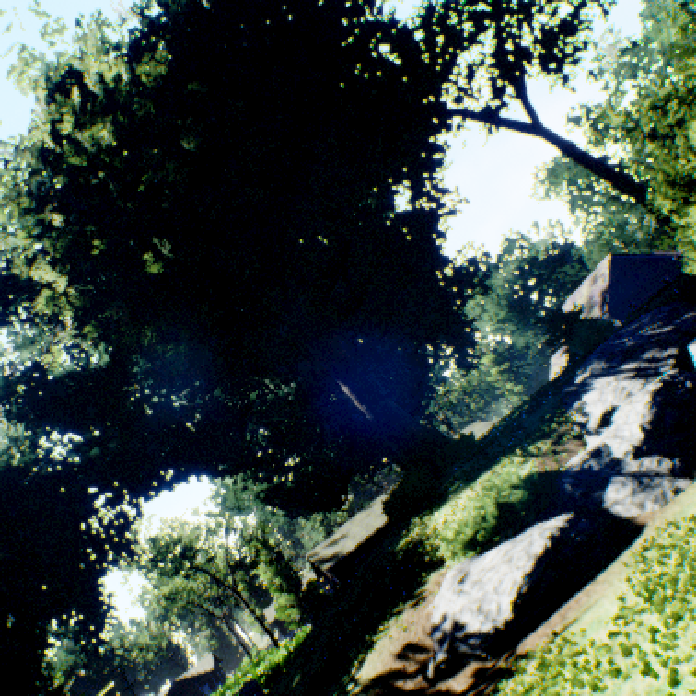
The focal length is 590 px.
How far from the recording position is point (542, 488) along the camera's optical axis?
549 inches

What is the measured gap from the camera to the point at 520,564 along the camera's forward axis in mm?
11785

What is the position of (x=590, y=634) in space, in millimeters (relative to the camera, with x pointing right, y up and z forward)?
(3410, -4157, 8892)

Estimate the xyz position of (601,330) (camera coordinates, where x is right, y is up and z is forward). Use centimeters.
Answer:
(842, 49, 2181)

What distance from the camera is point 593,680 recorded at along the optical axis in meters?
7.36

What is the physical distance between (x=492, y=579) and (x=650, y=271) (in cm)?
6468

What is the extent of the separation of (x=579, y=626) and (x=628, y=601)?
0.89 m

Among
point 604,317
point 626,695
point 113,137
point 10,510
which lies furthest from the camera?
point 604,317

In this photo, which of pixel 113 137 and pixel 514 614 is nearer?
pixel 514 614

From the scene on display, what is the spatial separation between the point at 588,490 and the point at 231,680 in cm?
6702

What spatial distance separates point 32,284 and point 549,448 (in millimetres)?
25422

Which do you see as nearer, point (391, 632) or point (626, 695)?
point (626, 695)

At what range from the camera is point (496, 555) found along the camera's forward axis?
41.4ft

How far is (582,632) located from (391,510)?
1491cm

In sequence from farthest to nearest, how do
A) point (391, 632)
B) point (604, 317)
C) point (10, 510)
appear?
1. point (604, 317)
2. point (10, 510)
3. point (391, 632)

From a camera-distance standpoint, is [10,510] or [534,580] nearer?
[534,580]

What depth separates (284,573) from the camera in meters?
71.9

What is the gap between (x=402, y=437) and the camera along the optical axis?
25.8 metres

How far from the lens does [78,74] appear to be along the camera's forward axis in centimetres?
2563

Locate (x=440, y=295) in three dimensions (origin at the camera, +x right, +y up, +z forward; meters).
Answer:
(6.42, 3.67, 44.94)

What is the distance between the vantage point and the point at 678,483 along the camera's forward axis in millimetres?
12522

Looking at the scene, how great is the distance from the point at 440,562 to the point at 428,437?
15608mm

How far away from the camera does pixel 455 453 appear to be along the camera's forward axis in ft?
90.3
